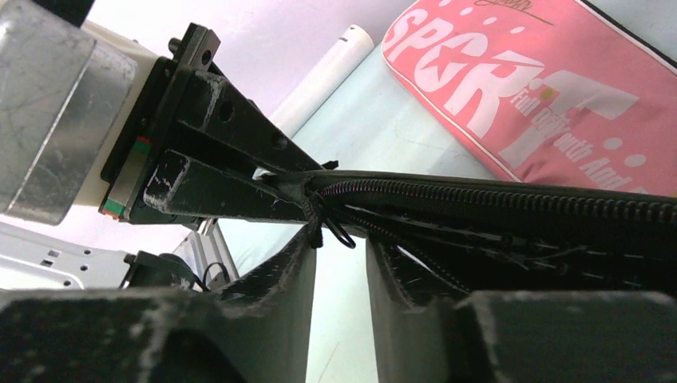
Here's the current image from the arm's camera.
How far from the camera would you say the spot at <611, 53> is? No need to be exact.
Looking through the camera, the spot at <611, 53> is about 12 in away.
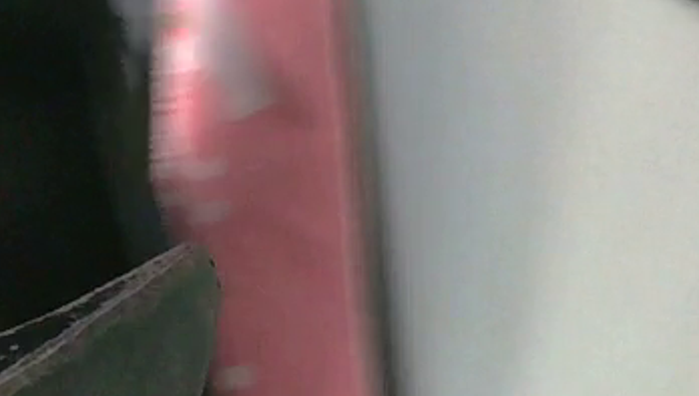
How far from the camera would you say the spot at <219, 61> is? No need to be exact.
Looking through the camera, the spot at <219, 61> is about 18 in away.
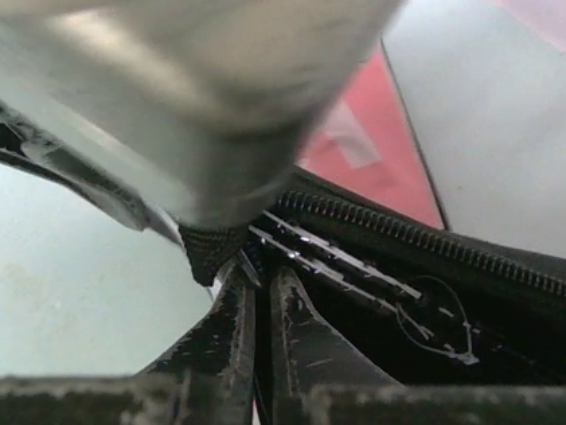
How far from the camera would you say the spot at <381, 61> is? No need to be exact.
Looking through the camera, the spot at <381, 61> is about 20 in away.
